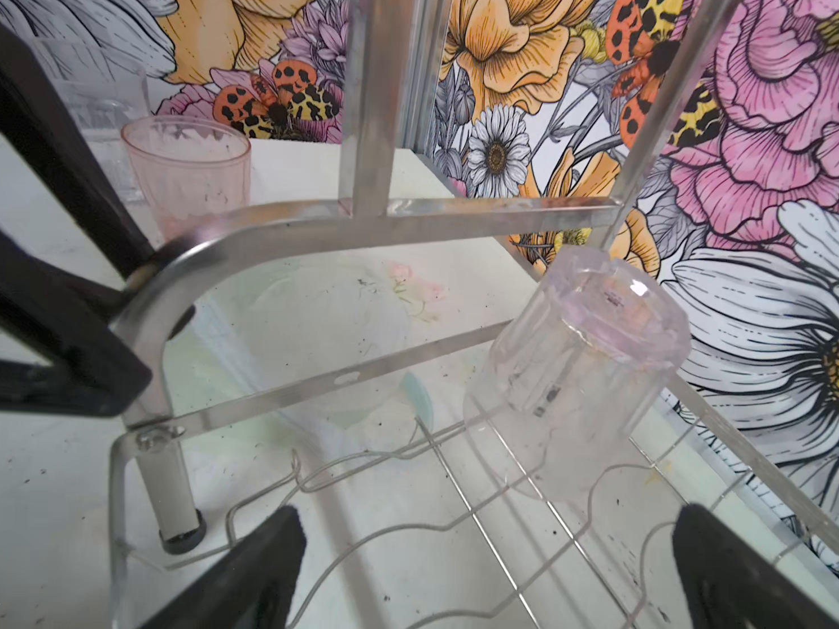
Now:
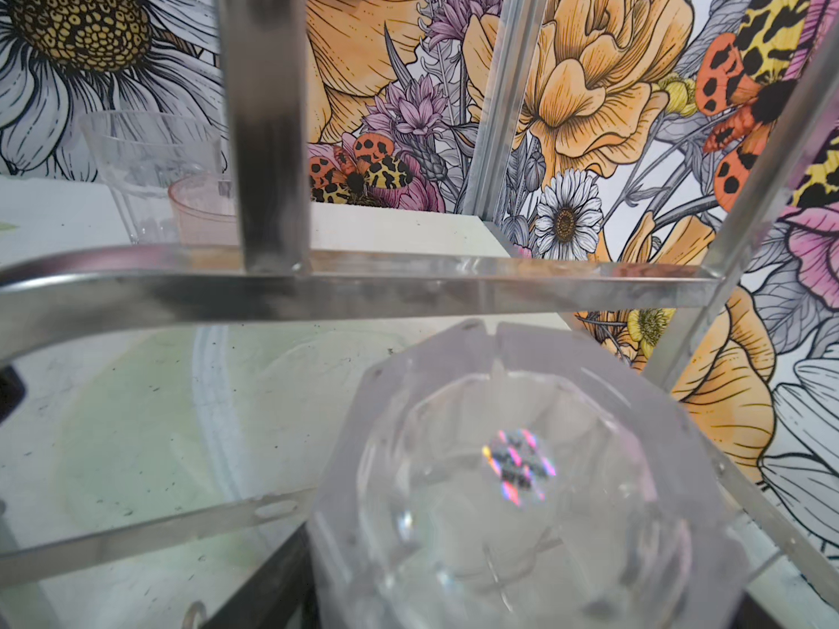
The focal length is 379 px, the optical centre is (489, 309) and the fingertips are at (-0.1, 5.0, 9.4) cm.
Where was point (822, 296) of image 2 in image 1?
[690, 214]
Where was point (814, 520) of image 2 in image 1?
[682, 372]
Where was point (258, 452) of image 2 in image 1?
[273, 369]
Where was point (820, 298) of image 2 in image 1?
[689, 216]
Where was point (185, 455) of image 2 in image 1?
[211, 378]
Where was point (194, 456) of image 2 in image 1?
[219, 377]
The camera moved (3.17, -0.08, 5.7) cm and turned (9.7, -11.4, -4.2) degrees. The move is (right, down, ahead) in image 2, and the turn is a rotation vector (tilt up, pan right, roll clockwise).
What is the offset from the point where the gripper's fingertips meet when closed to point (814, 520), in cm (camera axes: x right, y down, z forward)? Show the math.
Match in image 1: (682, 372)
Lens distortion: small, but non-square pixels can throw off triangulation
Depth by eye ≈ 24.2 cm
Right of the camera ≈ 20.9 cm
Down from the camera ≈ 12.5 cm
From the fingertips = (right, down, depth) - fingertips = (20.9, 12.5, 24.2) - (-0.1, 5.0, 9.4) = (21.0, 7.5, 14.8) cm
If I closed now, would that point be between the fingertips? no
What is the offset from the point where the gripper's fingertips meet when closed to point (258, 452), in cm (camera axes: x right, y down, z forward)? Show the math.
Match in image 1: (273, 369)
Lens distortion: small
With the camera's turn undone = (273, 369) rotated by (-9.7, 11.4, 4.2) degrees = (352, 416)
Parallax in x = 352 - 258 = 94 px
Pixels from centre = 352 - 489 = -137 px
Depth = (focal length × move right - pixels from centre × move ahead) / parallax = (379 × 3.17 - (-137) × 5.7) / 94 = (1201.43 - (-780.9)) / 94 = 1982.33 / 94 = 21.1 cm
Right of the camera ≈ -12.8 cm
Down from the camera ≈ 7.4 cm
From the fingertips = (right, down, depth) - fingertips = (-12.8, 7.4, 21.1) - (-0.1, 5.0, 9.4) = (-12.7, 2.4, 11.7) cm
If I closed now, would that point be between the fingertips? no
